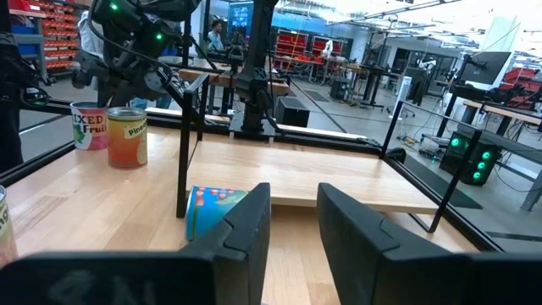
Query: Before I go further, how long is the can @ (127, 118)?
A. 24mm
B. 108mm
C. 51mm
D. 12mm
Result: B
